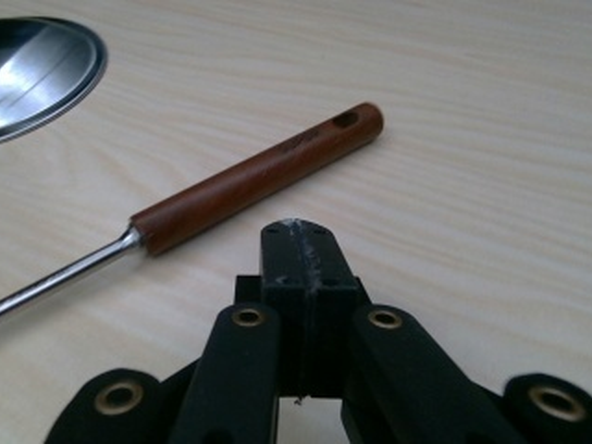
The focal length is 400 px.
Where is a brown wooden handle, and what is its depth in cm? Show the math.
Pixel: (185, 213)
Edges: (250, 157), (268, 193)
Size in the image = sqrt((268 - 250)**2 + (193 - 157)**2) = 40 px
Physical size ~ 1.7 cm
Distance = focal length * physical size / size in the image = 400 * 1.7 / 40 = 17.0 cm
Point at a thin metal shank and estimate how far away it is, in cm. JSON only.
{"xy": [126, 245], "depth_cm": 15.1}
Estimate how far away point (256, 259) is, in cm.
15.7
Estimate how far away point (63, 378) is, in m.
0.131
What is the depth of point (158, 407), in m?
0.054
